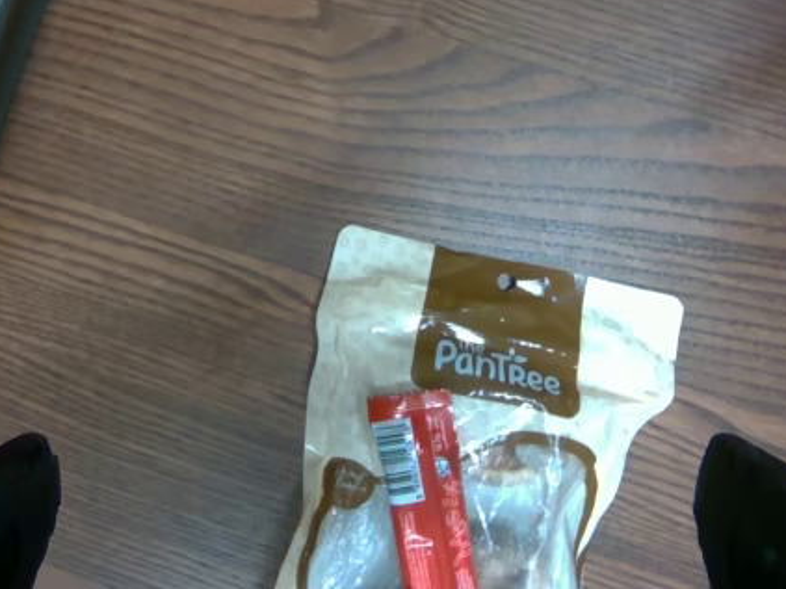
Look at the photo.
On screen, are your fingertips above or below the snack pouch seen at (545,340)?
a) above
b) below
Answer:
b
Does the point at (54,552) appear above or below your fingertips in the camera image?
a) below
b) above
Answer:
a
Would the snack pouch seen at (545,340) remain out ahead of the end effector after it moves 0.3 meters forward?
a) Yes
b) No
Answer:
b
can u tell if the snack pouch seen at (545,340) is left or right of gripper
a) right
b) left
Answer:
a
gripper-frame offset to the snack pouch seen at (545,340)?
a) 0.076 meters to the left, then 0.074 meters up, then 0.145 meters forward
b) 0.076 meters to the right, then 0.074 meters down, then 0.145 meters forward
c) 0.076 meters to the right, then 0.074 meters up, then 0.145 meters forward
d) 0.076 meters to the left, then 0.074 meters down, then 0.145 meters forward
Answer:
b
